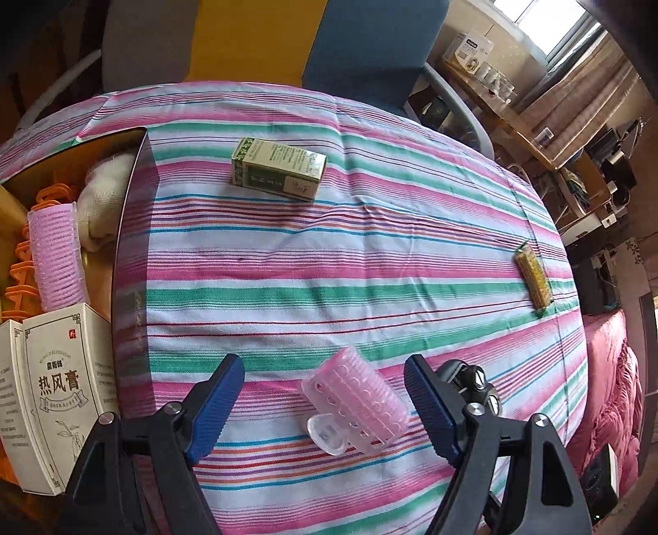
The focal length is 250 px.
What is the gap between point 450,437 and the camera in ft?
0.216

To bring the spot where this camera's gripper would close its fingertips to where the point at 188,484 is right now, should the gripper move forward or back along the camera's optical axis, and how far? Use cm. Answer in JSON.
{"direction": "back", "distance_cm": 8.9}

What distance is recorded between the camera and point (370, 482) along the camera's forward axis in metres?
0.134

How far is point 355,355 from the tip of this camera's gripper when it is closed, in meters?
0.019

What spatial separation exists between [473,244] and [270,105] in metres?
0.277

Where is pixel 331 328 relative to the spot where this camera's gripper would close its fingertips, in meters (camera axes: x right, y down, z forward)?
(0.005, -0.007, 0.039)

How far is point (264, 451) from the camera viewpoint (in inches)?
4.99

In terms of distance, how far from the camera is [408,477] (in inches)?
5.50

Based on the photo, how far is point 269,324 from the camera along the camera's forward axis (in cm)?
15.6

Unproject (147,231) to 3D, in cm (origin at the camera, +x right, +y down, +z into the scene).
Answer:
(-12.4, -4.0, 14.4)

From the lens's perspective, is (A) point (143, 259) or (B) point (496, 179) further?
(B) point (496, 179)

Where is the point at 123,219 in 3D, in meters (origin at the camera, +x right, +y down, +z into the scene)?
(-0.104, -0.035, 0.097)

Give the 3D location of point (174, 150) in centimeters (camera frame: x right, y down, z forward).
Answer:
(-13.5, -12.4, 17.5)

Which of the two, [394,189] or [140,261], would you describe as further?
[394,189]

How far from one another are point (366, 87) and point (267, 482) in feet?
3.050

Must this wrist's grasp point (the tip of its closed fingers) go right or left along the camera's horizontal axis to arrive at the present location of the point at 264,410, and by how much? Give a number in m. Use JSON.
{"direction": "left", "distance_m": 0.035}

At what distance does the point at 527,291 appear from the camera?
0.258m

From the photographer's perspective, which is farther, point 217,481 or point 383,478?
point 383,478

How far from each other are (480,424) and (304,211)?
0.595 ft

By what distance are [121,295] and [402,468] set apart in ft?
0.674

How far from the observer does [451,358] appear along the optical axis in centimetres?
18.8

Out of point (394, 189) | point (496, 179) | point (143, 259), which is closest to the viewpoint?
point (143, 259)

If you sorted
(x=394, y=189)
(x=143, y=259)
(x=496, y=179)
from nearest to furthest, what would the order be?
(x=143, y=259), (x=394, y=189), (x=496, y=179)

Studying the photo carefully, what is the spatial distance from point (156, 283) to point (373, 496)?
0.209m

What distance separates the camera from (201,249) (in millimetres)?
159

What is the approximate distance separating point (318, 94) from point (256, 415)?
0.355 metres

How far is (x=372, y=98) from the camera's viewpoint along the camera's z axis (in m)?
0.658
